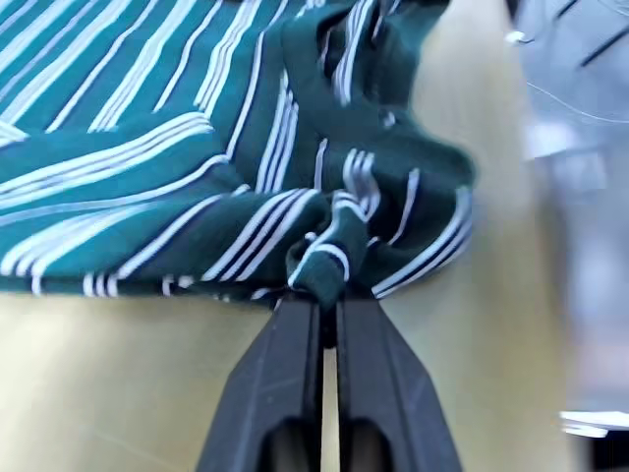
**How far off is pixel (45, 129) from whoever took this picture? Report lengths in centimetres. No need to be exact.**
14 centimetres

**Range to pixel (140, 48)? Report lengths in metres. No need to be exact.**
0.18 metres

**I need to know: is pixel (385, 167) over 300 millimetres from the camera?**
No

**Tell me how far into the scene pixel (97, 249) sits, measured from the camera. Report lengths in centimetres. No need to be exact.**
10 centimetres

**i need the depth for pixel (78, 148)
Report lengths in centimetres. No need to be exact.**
12 centimetres

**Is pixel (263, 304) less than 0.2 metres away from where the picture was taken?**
Yes

